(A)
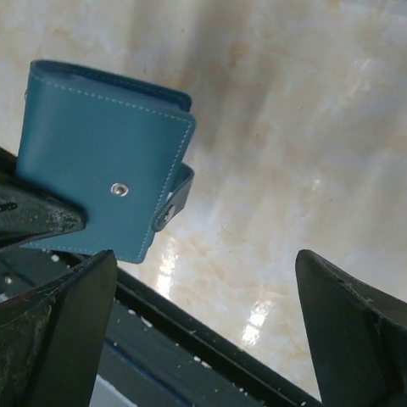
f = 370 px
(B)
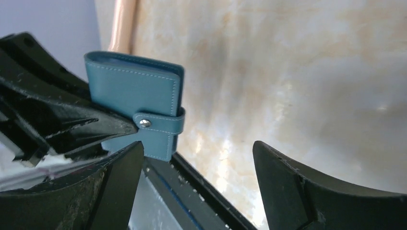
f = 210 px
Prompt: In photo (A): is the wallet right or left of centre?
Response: Left.

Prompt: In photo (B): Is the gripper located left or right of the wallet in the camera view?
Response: Right.

